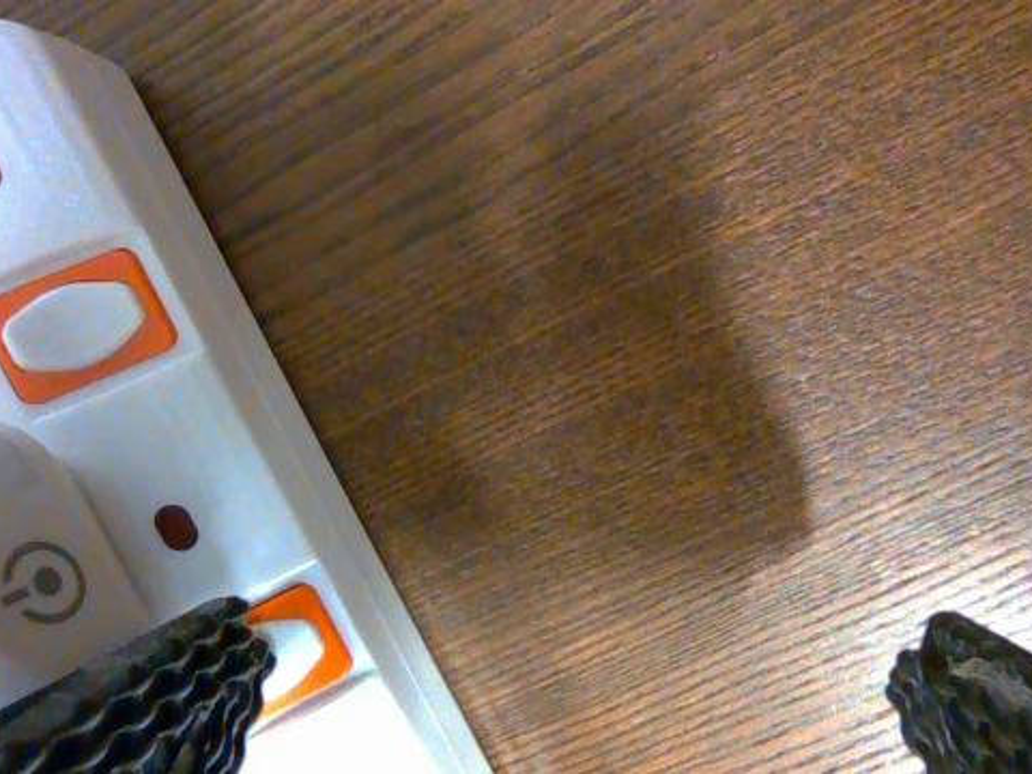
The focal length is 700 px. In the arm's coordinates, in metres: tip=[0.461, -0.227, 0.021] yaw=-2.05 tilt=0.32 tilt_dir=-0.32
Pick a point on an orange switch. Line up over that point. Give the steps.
Orange switch: pixel (72, 325)
Going straight down, the gripper lands at: (597, 567)
Offset right in the image ≈ -0.073 m
Offset up in the image ≈ 0.042 m
Image right, in the arm's axes = (cos(yaw), sin(yaw)) = (cos(-2.05), sin(-2.05)) = (-0.461, -0.887)
Image up, in the arm's axes = (-sin(yaw), cos(yaw)) = (0.887, -0.461)
Move = offset right * image right + offset up * image up = -0.073 * (-0.461, -0.887) + 0.042 * (0.887, -0.461) = (0.071, 0.045) m
New position = tip + move = (0.461, -0.227) + (0.071, 0.045) = (0.532, -0.182) m
Distance to move = sqrt(0.071^2 + 0.045^2) = 0.084 m
Lined up before the move (within 0.02 m)? 0.084 >= 0.02, so no
